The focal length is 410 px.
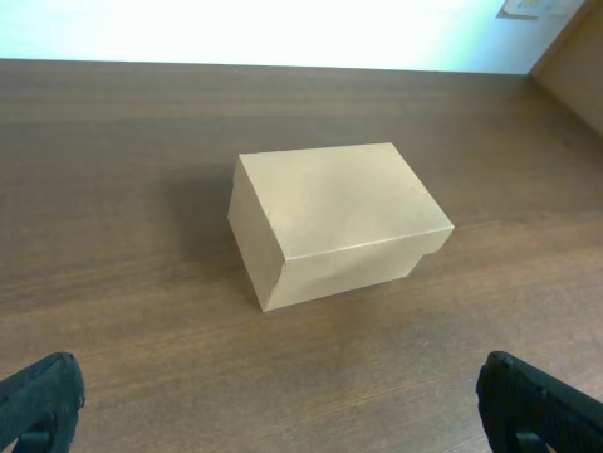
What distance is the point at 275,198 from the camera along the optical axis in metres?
0.392

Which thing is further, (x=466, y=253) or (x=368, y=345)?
(x=466, y=253)

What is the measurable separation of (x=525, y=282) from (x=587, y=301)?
0.300 feet

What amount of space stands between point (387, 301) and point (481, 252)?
18.4 centimetres

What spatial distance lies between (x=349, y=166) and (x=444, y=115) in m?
0.432

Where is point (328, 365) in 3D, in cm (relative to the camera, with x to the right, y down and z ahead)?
(2.7, 13.9, 40.9)

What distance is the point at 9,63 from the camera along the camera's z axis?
564 millimetres

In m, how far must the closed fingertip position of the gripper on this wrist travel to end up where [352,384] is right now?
0.336

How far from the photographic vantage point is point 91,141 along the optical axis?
0.513 metres

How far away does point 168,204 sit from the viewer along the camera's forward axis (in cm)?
48.1

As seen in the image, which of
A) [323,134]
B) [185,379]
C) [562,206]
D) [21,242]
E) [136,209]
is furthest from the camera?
[562,206]

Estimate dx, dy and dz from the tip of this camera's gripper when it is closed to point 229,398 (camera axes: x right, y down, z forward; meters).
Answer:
(-0.060, 0.120, 0.268)

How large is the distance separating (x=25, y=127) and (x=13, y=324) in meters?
0.273

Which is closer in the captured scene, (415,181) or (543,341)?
(415,181)

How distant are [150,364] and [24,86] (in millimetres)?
440

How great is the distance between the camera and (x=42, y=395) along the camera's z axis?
7.8 centimetres

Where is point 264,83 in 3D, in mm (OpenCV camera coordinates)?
(-64, -245, 699)

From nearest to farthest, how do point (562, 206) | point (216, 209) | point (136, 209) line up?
point (136, 209)
point (216, 209)
point (562, 206)

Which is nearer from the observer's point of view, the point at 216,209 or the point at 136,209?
the point at 136,209

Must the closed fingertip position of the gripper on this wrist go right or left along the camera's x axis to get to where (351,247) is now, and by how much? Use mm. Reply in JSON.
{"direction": "right", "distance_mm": 50}

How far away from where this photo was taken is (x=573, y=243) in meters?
0.642

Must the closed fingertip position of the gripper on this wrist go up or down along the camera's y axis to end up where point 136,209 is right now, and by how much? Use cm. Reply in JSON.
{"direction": "up", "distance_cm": 5.4}

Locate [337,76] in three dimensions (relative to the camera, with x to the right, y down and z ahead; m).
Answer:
(0.068, -0.287, 0.783)

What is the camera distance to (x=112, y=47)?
0.617 m

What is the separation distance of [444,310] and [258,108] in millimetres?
405

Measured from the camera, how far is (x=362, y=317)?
0.455 meters

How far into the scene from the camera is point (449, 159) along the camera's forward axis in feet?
2.300
